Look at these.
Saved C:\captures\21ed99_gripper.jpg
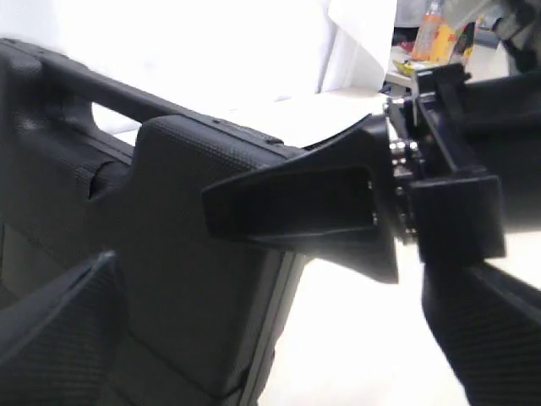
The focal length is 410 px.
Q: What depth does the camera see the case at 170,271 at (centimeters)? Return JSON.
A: {"answer_cm": 19}
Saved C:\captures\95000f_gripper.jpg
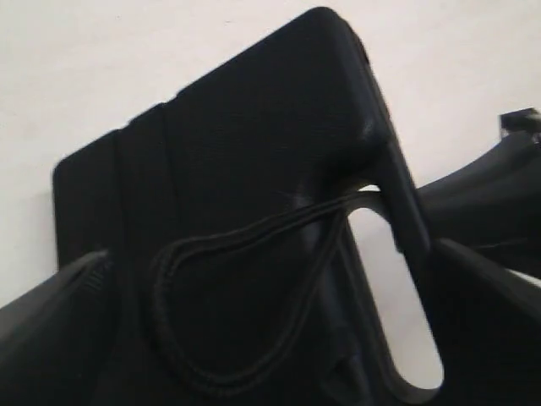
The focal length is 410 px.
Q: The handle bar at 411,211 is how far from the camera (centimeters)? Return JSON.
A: {"answer_cm": 17}
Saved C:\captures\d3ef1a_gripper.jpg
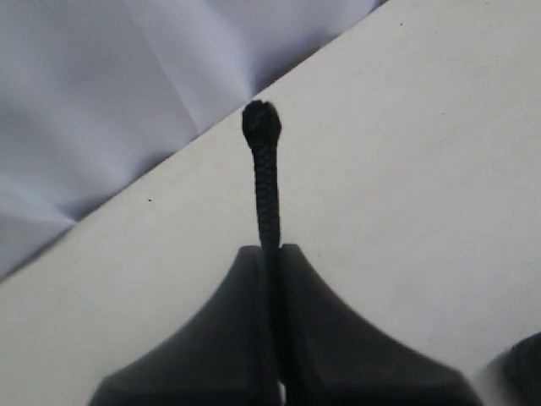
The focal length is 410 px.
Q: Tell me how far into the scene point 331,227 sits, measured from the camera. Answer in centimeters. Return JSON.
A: {"answer_cm": 32}
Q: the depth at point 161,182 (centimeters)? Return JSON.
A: {"answer_cm": 37}
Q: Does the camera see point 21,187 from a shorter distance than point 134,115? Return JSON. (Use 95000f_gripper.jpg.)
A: {"answer": true}
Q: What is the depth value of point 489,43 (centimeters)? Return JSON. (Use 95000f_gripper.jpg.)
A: {"answer_cm": 58}
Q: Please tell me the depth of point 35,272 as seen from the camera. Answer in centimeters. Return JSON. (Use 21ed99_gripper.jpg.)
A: {"answer_cm": 25}
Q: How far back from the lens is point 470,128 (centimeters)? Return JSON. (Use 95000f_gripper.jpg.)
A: {"answer_cm": 50}
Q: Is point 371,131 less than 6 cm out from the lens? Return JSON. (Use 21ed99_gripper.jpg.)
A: {"answer": false}
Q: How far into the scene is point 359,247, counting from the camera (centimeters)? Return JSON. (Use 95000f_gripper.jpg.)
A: {"answer_cm": 39}
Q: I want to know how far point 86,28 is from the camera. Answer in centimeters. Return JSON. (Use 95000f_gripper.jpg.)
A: {"answer_cm": 39}
